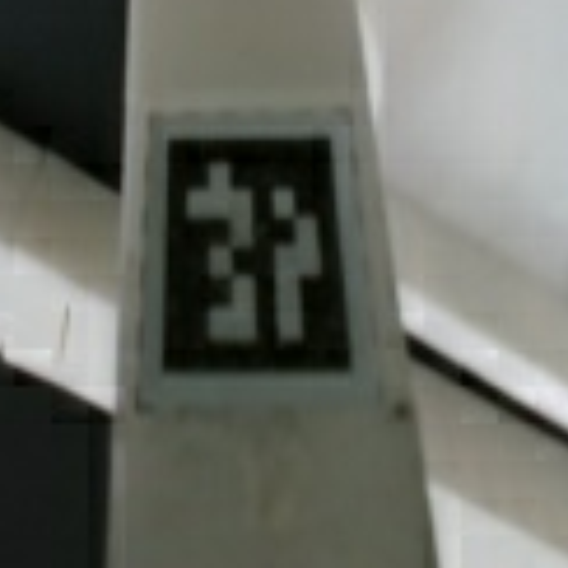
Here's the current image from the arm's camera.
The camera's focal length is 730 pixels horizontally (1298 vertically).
Which has the larger distance to the camera, the spot at pixel (202, 128) or the spot at pixel (481, 477)? -> spot at pixel (481, 477)
please estimate depth for the spot at pixel (565, 67)
In cm, please. Just the number. -> 19.5
Depth of the spot at pixel (137, 533) from the viewer (cm)? Just the number. -> 6.7
How far is the spot at pixel (281, 155) from me, looking through this camera (cm)? Just the number. -> 8.4
What's the distance from my viewpoint to the spot at pixel (379, 379) (cm)? Just the number. -> 7.5
what is distance of the spot at pixel (202, 202) to the camera
In cm, please. Just the number. -> 8.0
